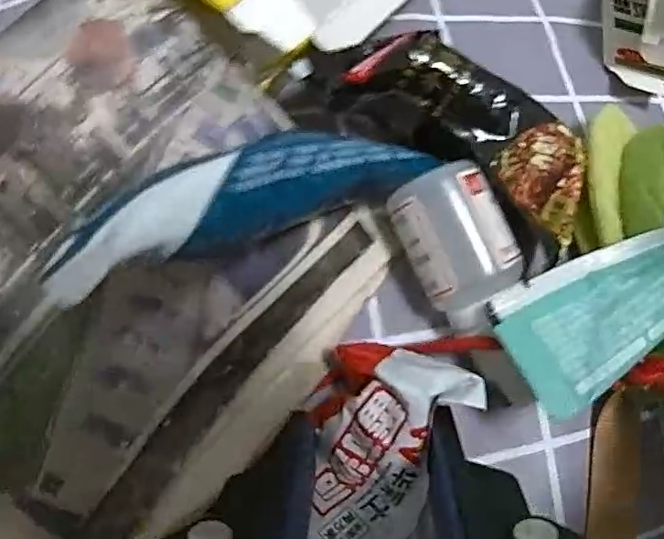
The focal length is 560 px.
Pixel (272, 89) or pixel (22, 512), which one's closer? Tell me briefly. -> Pixel (22, 512), I think.
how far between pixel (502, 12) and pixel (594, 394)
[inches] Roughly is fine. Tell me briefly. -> It comes to 5 inches.
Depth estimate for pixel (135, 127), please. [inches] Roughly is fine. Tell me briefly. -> 4 inches or so.
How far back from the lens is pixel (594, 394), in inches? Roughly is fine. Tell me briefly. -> Its depth is about 4 inches.
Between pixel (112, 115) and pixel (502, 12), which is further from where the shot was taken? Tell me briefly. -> Pixel (502, 12), I'd say.
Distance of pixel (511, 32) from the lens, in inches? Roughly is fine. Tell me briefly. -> That's 7 inches.
